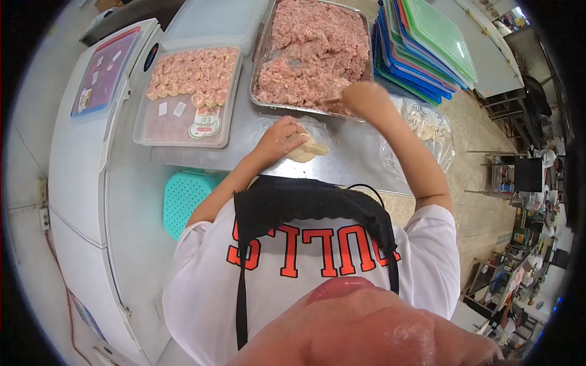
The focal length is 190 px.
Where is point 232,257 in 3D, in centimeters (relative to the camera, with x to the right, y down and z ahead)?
(-7.2, 8.7, 20.7)

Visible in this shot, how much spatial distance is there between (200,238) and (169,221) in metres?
0.637

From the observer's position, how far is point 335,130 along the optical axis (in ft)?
1.699

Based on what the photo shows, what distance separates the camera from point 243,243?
21.0 cm

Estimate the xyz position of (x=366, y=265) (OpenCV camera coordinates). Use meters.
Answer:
(0.091, 0.098, 0.201)

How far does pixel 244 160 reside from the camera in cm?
39.6

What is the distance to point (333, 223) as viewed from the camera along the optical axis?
255 millimetres

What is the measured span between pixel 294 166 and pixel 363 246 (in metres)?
0.331

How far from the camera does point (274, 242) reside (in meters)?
0.229

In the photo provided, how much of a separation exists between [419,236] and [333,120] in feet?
1.296

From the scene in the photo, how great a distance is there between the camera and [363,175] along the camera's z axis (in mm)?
532

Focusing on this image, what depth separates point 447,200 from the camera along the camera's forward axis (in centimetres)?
27.7

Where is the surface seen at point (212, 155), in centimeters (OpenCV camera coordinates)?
(-22.7, -8.4, 49.8)

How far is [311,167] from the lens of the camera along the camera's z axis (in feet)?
1.703

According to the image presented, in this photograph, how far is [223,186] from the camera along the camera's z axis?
1.264ft
